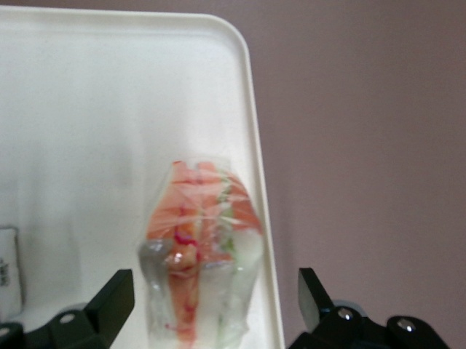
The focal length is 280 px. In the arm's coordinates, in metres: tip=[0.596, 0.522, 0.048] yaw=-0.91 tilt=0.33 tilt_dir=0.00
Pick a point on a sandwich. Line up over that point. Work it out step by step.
Sandwich: pixel (200, 254)
Where the gripper would land: (218, 271)
Gap right in the picture ≈ -0.011 m
Gap up in the picture ≈ 0.011 m
Picture right, in the arm's axes = (cos(yaw), sin(yaw)) = (cos(-0.91), sin(-0.91)) = (0.614, -0.790)
Picture up, in the arm's axes = (-sin(yaw), cos(yaw)) = (0.790, 0.614)
Move = gap right × picture right + gap up × picture up = -0.011 × (0.614, -0.790) + 0.011 × (0.790, 0.614) = (0.002, 0.015) m
New position = tip + move = (0.596, 0.522) + (0.002, 0.015) = (0.598, 0.537) m
Length of the move = √(0.002² + 0.015²) = 0.015 m
Lined up to begin with (within 0.02 m)? 0.015 < 0.02, so yes
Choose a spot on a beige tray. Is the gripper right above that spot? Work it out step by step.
Beige tray: pixel (87, 109)
Where the gripper would land: (218, 271)
Gap right in the picture ≈ -0.088 m
Gap up in the picture ≈ 0.107 m
Picture right, in the arm's axes = (cos(yaw), sin(yaw)) = (cos(-0.91), sin(-0.91)) = (0.614, -0.790)
Picture up, in the arm's axes = (-sin(yaw), cos(yaw)) = (0.790, 0.614)
Move = gap right × picture right + gap up × picture up = -0.088 × (0.614, -0.790) + 0.107 × (0.790, 0.614) = (0.030, 0.135) m
New position = tip + move = (0.596, 0.522) + (0.030, 0.135) = (0.626, 0.657) m
Length of the move = √(0.030² + 0.135²) = 0.138 m
Lined up (within 0.02 m)? 0.138 ≥ 0.02, so no
